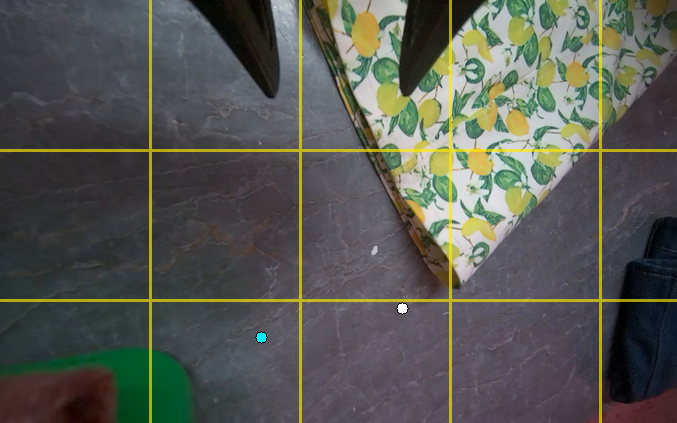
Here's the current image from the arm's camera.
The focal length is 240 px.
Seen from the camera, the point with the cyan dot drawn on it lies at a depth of 17 cm.
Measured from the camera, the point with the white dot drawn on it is 21 cm away.
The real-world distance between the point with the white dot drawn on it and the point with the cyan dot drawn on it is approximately 12 cm.
